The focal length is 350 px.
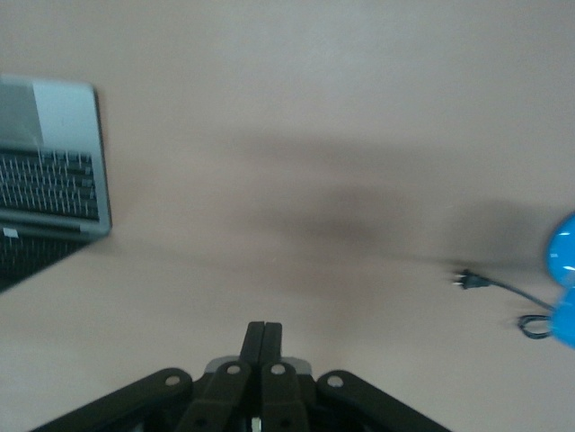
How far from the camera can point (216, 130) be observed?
1.510 ft

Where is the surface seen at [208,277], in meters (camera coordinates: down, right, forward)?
(0.095, -0.127, 0.548)

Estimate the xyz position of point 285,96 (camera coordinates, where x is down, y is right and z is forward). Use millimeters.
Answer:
(-151, -6, 436)

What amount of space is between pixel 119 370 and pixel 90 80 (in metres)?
0.508

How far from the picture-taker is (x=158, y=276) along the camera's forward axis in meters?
0.557

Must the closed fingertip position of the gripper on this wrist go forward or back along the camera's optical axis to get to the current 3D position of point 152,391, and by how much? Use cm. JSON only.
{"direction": "back", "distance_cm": 6.0}

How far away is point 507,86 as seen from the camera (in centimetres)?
40.6

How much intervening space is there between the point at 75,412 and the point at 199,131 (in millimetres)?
410

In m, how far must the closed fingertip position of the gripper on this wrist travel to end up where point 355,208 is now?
0.341

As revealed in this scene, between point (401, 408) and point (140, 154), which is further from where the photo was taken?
point (140, 154)

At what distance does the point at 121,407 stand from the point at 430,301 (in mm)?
505

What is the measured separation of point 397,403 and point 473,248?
44.7cm

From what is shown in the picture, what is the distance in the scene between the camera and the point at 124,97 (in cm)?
45.6

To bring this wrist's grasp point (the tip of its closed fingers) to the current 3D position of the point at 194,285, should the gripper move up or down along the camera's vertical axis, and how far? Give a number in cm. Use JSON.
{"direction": "down", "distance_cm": 5.0}

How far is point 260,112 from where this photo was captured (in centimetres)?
44.6

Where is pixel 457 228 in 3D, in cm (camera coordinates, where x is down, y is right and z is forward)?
(1.5, 23.1, 47.6)

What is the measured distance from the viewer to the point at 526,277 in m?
0.493

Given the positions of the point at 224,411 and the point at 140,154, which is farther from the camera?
the point at 140,154

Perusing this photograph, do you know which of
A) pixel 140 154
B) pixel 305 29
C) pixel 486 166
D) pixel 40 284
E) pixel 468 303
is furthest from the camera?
pixel 40 284

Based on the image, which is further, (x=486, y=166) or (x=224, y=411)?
(x=486, y=166)

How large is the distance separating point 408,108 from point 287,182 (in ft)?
0.587

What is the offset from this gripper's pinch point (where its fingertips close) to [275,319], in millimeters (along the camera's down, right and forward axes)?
(105, -13, 401)

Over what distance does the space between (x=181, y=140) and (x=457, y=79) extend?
14.01 inches

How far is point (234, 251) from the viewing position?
52.6cm

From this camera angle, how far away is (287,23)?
406 mm

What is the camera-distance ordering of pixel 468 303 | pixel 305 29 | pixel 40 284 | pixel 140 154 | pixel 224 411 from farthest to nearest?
pixel 40 284
pixel 468 303
pixel 140 154
pixel 305 29
pixel 224 411

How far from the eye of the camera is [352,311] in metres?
0.544
